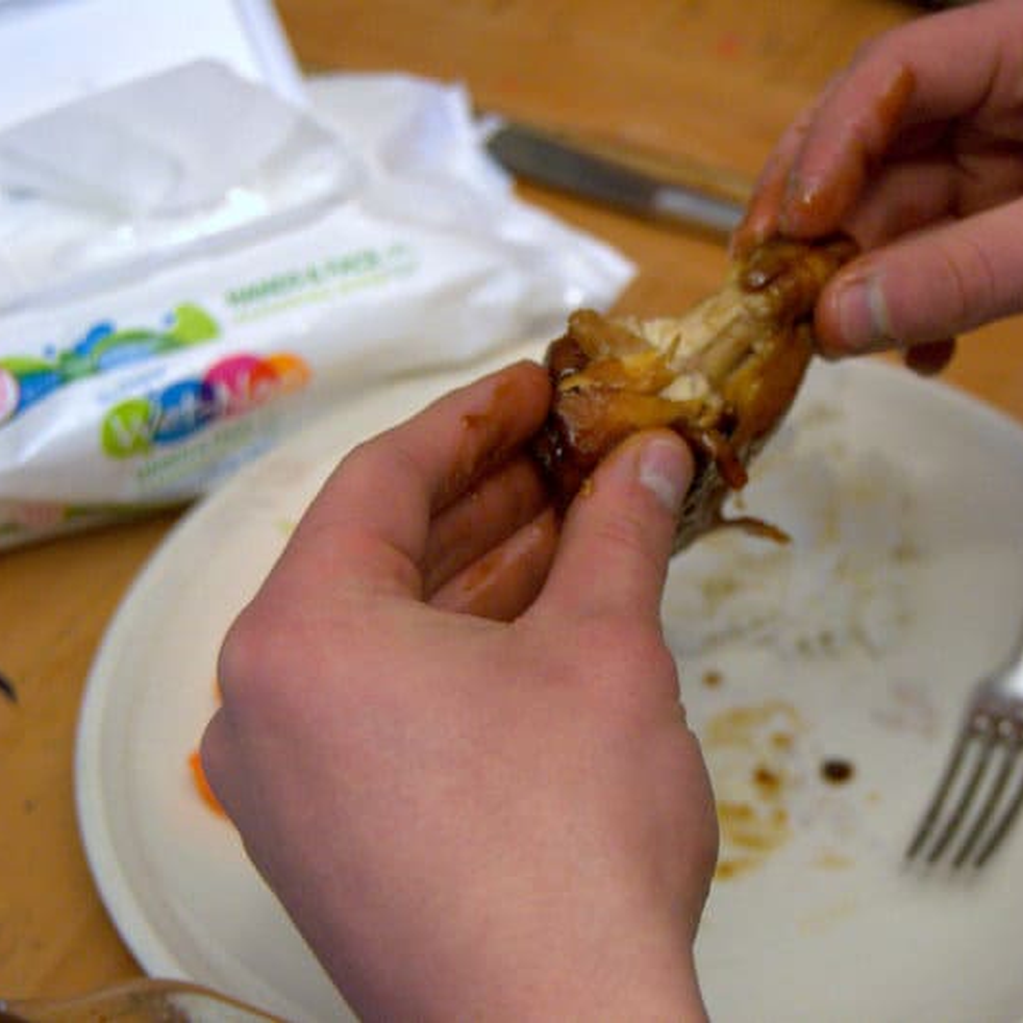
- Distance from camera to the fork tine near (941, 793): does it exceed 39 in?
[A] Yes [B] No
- B
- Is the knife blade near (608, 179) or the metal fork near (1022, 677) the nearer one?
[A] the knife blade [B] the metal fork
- B
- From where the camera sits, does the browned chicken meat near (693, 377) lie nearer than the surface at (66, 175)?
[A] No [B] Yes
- B
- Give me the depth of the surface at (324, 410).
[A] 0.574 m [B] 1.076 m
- A
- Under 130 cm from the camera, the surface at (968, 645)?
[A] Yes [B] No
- A
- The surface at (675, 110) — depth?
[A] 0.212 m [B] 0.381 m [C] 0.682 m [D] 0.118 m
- C
